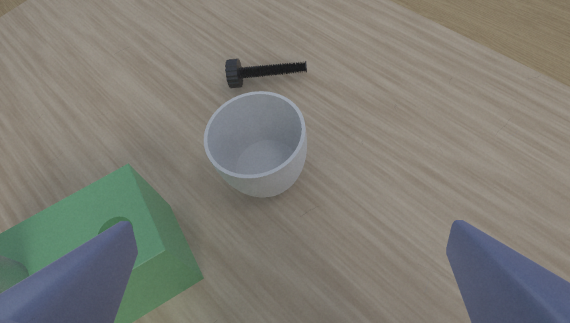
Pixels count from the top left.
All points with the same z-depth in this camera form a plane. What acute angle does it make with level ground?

30°

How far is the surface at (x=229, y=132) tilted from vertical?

8°

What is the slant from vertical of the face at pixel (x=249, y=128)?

14°

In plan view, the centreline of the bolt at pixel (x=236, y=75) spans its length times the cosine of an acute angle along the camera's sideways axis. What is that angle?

0°

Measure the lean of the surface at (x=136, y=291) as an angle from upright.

0°

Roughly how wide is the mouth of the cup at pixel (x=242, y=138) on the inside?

6.2 cm

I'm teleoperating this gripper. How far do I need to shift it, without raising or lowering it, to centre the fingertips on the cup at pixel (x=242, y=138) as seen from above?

10.5 cm

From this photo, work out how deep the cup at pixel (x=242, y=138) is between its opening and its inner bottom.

4.6 cm

